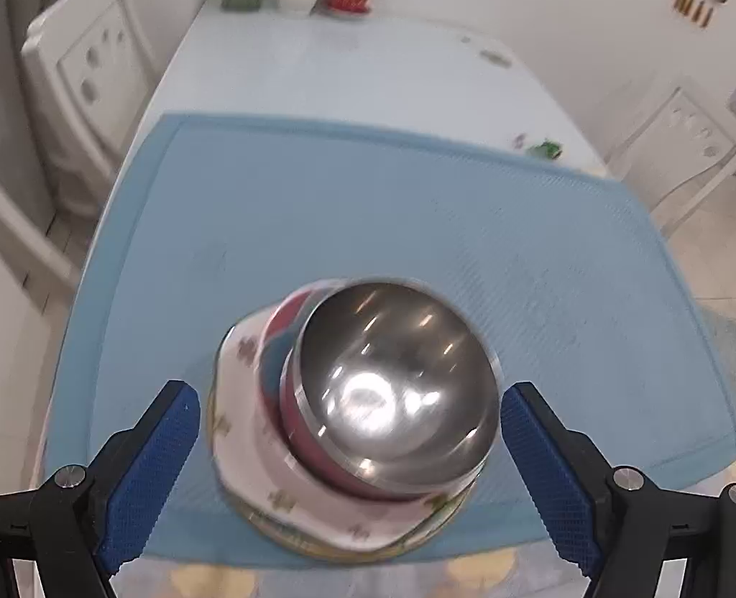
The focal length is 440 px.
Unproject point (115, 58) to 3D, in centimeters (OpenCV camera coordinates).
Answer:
(-39.8, -37.5, 53.8)

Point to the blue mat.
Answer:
(423, 220)

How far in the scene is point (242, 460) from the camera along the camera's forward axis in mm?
246

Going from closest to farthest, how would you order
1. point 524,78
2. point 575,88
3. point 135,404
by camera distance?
1. point 135,404
2. point 524,78
3. point 575,88

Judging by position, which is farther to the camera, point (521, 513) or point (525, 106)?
point (525, 106)

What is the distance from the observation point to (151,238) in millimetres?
375

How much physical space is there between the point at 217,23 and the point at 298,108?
0.378 m

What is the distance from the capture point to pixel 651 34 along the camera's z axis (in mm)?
981

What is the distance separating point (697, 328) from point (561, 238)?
0.244m

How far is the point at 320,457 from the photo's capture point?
0.191m

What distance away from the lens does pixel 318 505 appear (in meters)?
0.244

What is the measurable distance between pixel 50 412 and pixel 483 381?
303 mm

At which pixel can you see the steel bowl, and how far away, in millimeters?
(394, 385), 245 millimeters

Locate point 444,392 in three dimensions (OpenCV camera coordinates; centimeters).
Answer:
(4.4, 5.4, 24.6)

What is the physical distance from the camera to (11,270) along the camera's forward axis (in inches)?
14.06

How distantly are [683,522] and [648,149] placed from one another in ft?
4.764

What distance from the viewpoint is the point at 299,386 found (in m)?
0.190

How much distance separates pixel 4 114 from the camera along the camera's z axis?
0.777 metres

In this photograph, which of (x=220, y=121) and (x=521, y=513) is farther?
(x=220, y=121)
